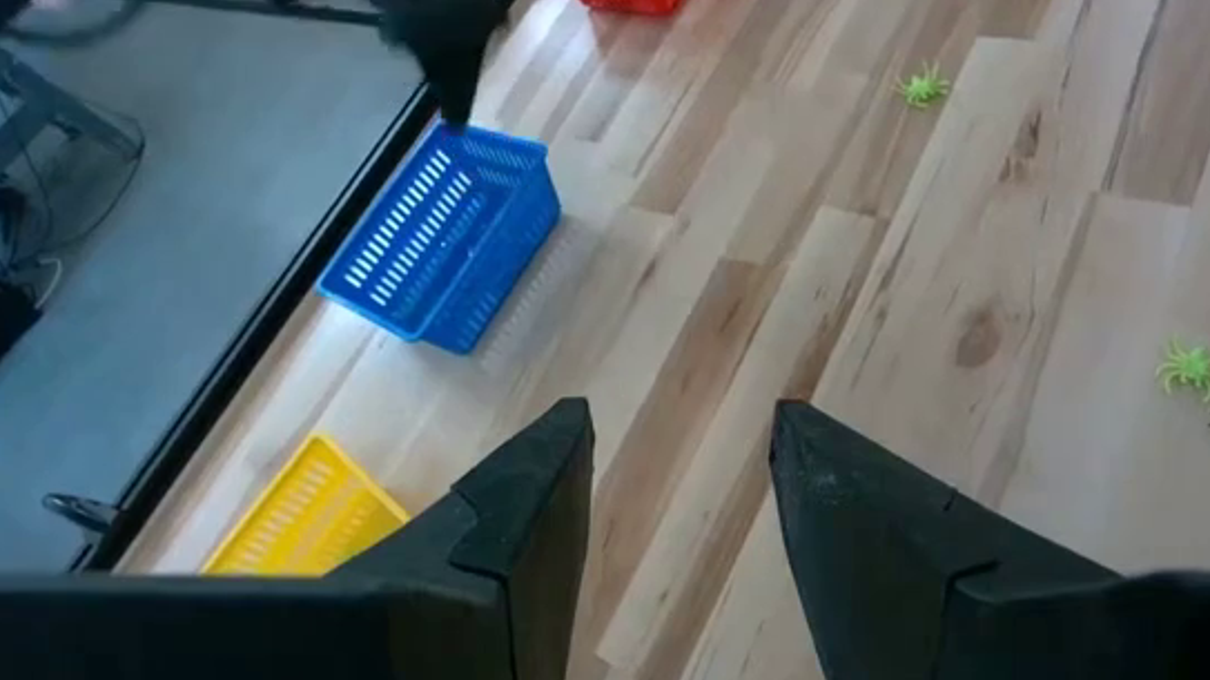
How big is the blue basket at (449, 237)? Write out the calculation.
Real size: about 16.3 cm
Edge pixels: (387, 327), (512, 140)
Size in the image = sqrt((512 - 387)^2 + (327 - 140)^2) = 225 px
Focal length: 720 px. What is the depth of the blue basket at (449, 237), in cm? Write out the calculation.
Depth = focal length * real size / size in the image = 720 * 16.3 / 225 = 52.2 cm
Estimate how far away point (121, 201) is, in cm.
267.7
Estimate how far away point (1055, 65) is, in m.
0.418
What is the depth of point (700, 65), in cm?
53.3
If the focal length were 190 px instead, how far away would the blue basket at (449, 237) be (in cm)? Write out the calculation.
Depth = focal length * real size / size in the image = 190 * 16.3 / 225 = 13.8 cm
